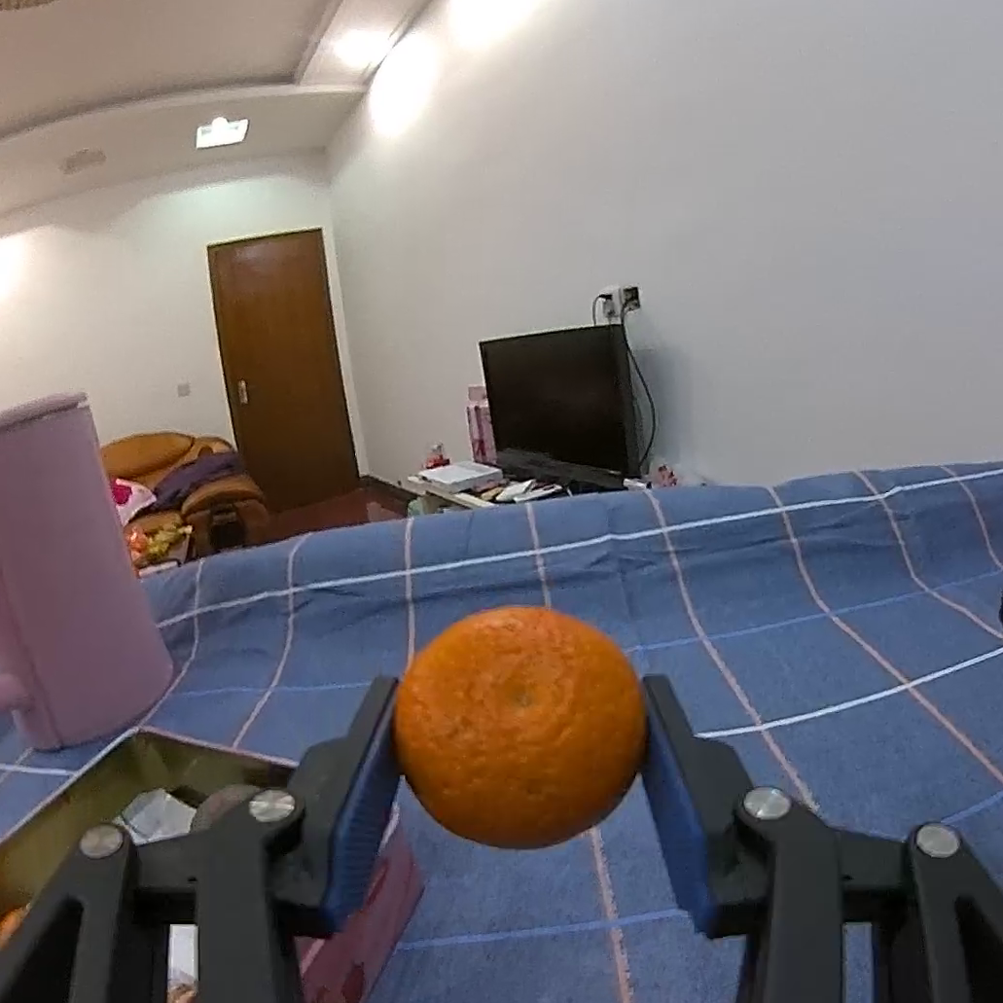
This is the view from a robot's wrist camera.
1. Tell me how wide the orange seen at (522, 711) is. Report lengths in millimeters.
44
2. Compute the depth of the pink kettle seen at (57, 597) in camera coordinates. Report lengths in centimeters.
28.4
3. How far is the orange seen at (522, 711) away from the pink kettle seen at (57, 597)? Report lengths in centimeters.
34.3
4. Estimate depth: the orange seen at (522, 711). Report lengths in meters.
0.093
